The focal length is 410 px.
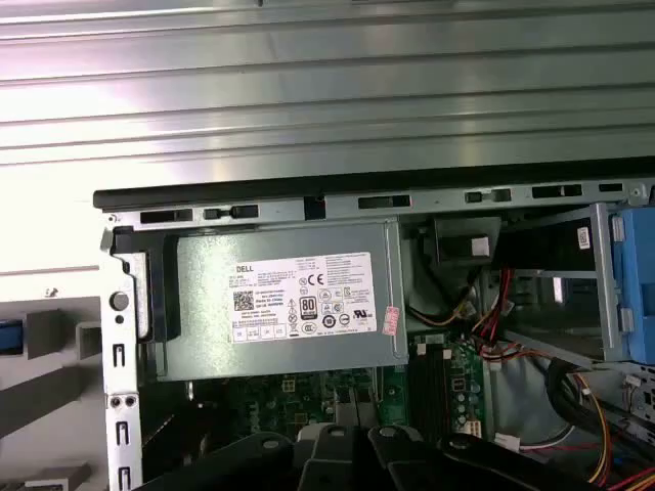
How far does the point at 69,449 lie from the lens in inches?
14.10

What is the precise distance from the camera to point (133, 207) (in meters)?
0.205

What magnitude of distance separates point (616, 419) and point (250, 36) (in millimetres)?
488

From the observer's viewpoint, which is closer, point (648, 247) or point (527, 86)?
point (648, 247)

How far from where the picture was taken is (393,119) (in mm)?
385

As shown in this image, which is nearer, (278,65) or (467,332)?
(467,332)

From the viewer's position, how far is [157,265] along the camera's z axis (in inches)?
8.07

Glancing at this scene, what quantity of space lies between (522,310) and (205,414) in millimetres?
274

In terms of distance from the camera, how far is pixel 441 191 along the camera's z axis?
0.687 ft

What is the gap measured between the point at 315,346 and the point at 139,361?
0.293ft

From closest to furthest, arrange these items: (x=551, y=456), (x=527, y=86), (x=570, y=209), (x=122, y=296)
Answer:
(x=122, y=296) < (x=570, y=209) < (x=551, y=456) < (x=527, y=86)

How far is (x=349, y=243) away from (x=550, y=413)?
0.952 feet

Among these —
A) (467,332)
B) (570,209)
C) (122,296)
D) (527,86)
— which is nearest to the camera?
(122,296)

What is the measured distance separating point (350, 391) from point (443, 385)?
0.081 m

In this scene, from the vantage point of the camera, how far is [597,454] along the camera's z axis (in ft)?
1.202

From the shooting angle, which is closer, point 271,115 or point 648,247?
point 648,247

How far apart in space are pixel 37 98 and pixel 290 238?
33.3 cm

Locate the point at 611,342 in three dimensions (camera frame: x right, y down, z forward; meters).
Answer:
(0.149, 0.048, 0.210)

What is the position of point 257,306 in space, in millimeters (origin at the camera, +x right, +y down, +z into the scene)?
(-37, 29, 215)

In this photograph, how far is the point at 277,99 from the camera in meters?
0.384

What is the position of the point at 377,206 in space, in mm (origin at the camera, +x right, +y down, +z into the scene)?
(26, -23, 210)

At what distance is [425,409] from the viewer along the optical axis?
0.348m

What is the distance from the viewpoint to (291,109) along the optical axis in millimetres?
384
